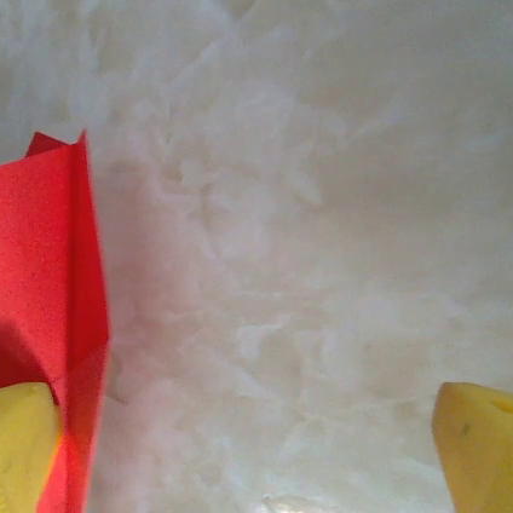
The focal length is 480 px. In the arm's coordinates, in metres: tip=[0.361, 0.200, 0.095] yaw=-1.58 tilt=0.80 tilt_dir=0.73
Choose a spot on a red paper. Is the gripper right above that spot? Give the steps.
Red paper: pixel (4, 235)
Where the gripper would land: (384, 352)
Offset right in the image ≈ -0.131 m
Offset up in the image ≈ 0.042 m
Image right, in the arm's axes = (cos(yaw), sin(yaw)) = (cos(-1.58), sin(-1.58)) = (-0.009, -1.000)
Image up, in the arm's axes = (-sin(yaw), cos(yaw)) = (1.000, -0.009)
Move = offset right × image right + offset up × image up = -0.131 × (-0.009, -1.000) + 0.042 × (1.000, -0.009) = (0.043, 0.131) m
Target = tip + move = (0.361, 0.200) + (0.043, 0.131) = (0.404, 0.331) m
Distance to move = √(0.043² + 0.131²) = 0.138 m
Lined up (within 0.02 m)? 0.138 ≥ 0.02, so no
